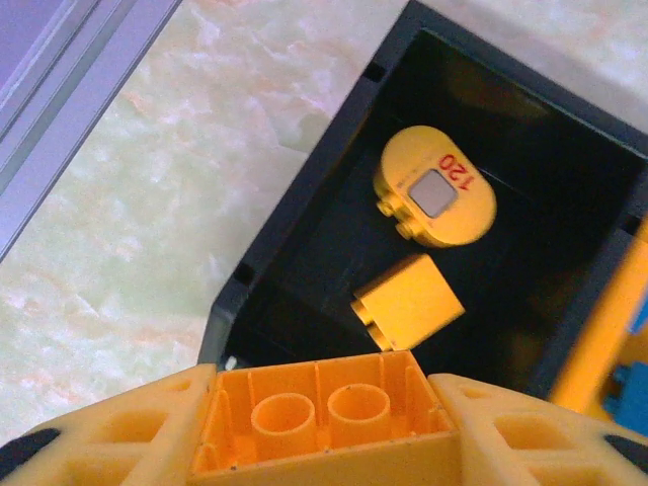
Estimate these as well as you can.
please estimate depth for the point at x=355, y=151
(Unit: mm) 190 millimeters.
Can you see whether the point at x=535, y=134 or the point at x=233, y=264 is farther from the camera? The point at x=233, y=264.
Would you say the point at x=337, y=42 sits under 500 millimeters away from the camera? Yes.
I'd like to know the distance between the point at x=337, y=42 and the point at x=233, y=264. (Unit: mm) 143 millimeters.
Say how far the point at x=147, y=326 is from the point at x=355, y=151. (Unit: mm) 146 millimeters.
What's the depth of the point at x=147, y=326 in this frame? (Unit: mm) 217 millimeters.
